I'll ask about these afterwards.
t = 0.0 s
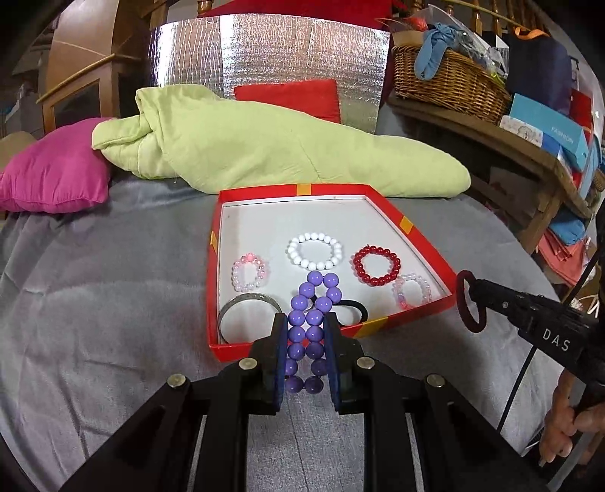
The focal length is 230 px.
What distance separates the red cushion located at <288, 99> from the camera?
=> 741 mm.
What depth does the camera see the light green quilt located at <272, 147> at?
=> Roughly 374 mm from the viewpoint.
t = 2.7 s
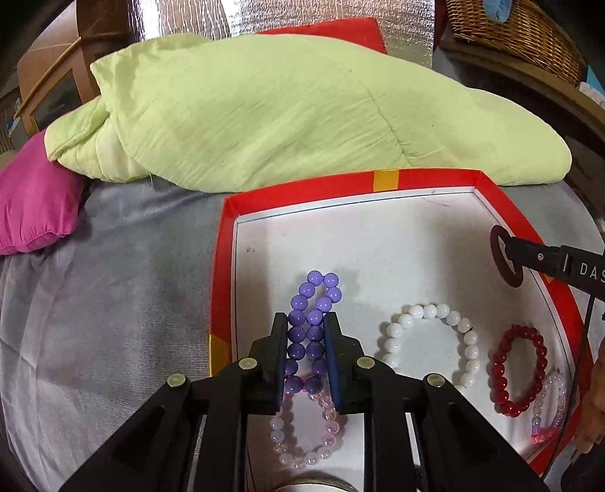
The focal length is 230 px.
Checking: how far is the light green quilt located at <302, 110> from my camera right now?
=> Roughly 179 mm from the viewpoint.
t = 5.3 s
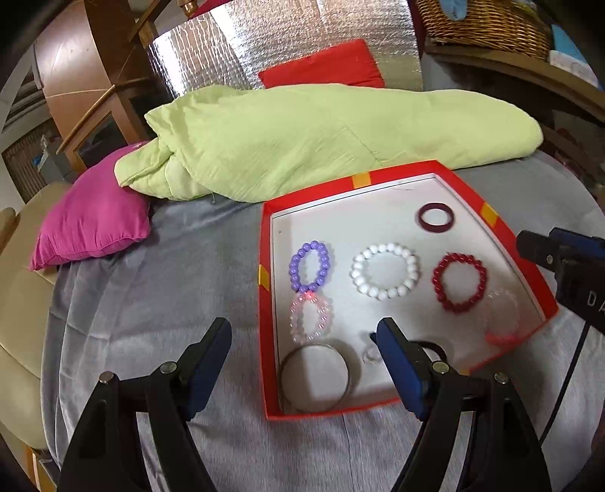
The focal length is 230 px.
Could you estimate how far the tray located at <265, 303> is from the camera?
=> The depth is 220 mm.
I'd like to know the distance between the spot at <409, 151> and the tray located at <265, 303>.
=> 302 mm or so.
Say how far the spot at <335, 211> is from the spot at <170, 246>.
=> They're about 320 mm apart.
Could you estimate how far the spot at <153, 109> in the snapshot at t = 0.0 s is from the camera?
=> The depth is 307 mm.
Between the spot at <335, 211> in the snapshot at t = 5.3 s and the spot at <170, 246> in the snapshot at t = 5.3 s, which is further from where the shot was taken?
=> The more distant is the spot at <170, 246> in the snapshot at t = 5.3 s.
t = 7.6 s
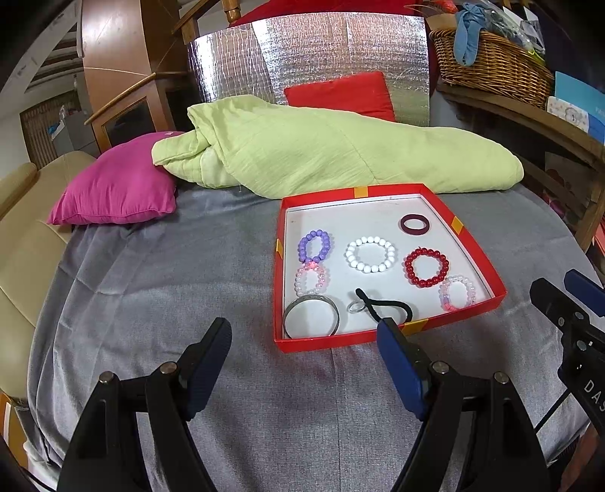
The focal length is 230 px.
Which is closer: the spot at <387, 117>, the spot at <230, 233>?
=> I'd say the spot at <230, 233>.
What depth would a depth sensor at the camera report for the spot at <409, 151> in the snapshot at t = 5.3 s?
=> That's 304 mm.
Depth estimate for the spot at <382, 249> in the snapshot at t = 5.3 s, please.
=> Around 234 mm.
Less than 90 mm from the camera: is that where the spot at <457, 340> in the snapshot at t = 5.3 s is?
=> Nope.
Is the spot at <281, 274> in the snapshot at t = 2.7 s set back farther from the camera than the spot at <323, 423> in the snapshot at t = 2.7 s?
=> Yep.
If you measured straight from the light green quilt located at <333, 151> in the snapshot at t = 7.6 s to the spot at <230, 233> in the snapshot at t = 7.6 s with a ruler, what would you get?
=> Best guess: 241 mm.
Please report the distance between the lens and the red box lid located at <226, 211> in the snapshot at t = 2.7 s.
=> About 176 mm.
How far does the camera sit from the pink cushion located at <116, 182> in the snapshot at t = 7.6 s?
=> The depth is 405 mm.
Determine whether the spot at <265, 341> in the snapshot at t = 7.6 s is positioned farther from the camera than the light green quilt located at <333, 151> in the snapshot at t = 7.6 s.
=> Nope.
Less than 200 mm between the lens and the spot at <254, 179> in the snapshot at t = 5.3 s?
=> Nope.
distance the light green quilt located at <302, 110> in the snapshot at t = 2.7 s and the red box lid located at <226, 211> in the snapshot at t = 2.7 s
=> I get 115 mm.
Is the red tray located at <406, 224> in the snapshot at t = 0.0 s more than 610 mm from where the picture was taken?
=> Nope.
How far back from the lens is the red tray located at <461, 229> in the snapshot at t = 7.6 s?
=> I'd say 281 mm.
